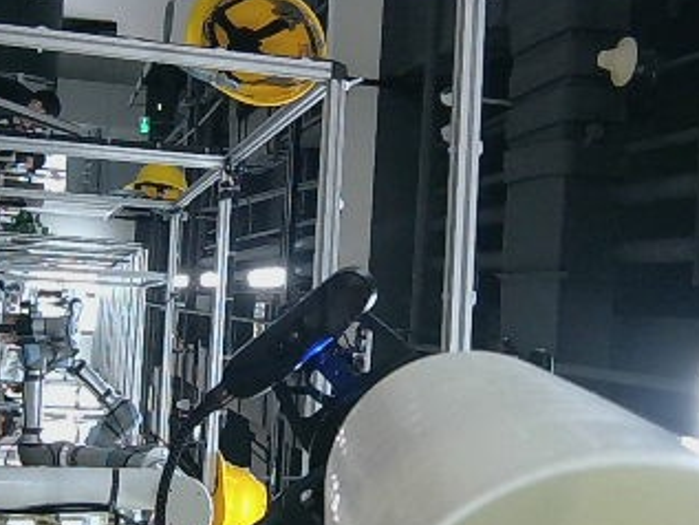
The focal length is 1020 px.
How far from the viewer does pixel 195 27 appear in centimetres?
199.6

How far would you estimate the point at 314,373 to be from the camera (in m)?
0.481

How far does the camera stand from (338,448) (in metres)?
0.203

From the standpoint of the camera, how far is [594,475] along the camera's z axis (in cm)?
19.5

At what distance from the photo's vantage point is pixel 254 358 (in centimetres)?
47.4

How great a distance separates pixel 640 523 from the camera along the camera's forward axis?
188mm

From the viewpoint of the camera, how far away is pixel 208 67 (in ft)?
6.177

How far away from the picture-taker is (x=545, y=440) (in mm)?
143

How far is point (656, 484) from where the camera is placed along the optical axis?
184mm
